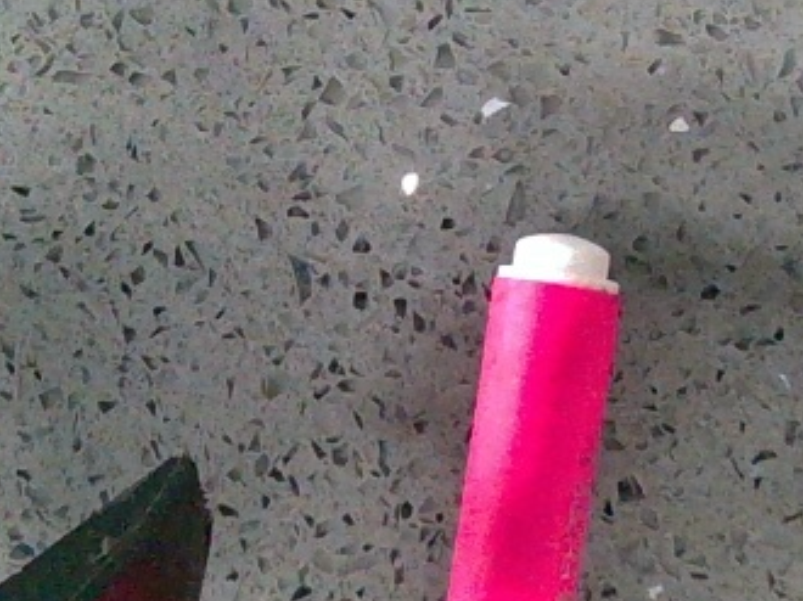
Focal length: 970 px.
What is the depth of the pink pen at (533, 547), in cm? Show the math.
True size ≈ 1.5 cm
Edge pixels: (458, 536), (581, 554)
Apparent size = √((581 - 458)² + (554 - 536)²) = 124 px
Depth = focal length · true size / apparent size = 970 · 1.5 / 124 = 11.7 cm
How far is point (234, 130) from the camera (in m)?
0.13
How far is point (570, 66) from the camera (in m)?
0.13
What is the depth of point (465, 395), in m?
0.12
